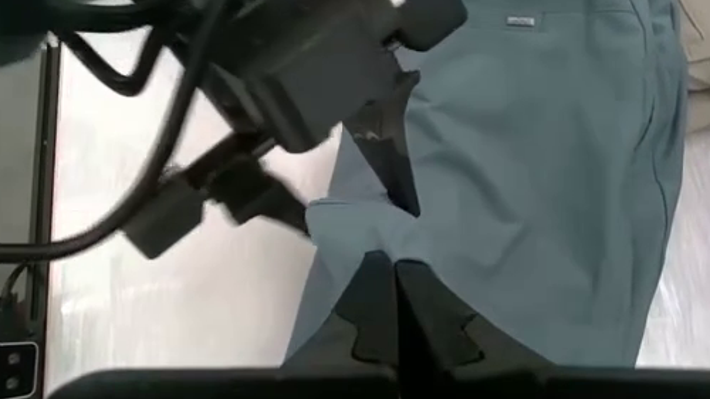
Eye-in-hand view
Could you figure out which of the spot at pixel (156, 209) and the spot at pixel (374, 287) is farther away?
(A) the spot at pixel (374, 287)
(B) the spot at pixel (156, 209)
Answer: B
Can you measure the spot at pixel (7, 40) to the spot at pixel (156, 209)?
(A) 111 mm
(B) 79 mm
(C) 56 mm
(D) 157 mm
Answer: B
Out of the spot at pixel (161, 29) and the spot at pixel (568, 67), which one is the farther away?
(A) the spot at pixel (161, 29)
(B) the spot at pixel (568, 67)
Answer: B
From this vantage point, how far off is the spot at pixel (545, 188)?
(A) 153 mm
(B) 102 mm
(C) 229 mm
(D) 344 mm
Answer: D
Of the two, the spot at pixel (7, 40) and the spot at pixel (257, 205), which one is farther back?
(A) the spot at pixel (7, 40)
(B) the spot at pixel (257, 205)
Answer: B
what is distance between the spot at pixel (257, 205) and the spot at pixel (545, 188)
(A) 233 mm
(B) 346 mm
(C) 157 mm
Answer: A
